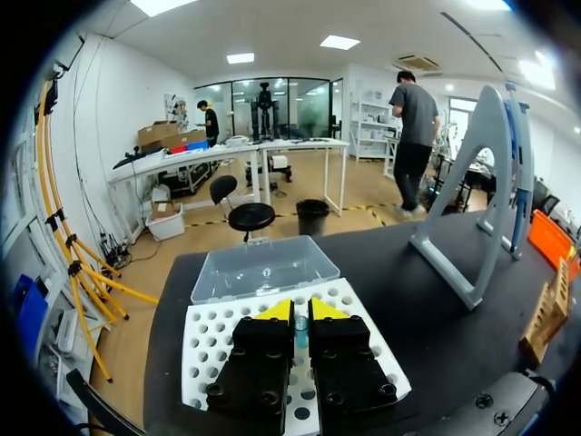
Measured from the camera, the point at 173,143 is 209.8 centimetres away.
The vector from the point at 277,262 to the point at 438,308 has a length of 21.7 centimetres.
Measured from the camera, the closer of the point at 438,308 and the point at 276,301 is the point at 276,301.
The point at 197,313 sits 11.7 centimetres from the camera.
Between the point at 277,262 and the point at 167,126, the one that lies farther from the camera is the point at 167,126.
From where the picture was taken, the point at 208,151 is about 135.3 centimetres away.
